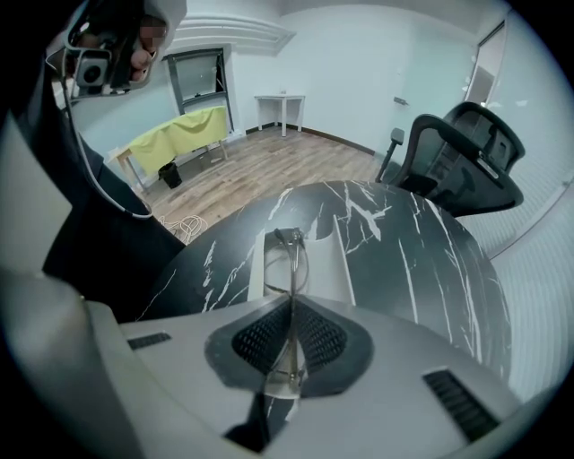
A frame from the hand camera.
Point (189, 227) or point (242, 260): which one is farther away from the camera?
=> point (189, 227)
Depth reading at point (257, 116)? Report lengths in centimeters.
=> 227.4
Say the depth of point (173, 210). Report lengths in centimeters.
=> 116.0
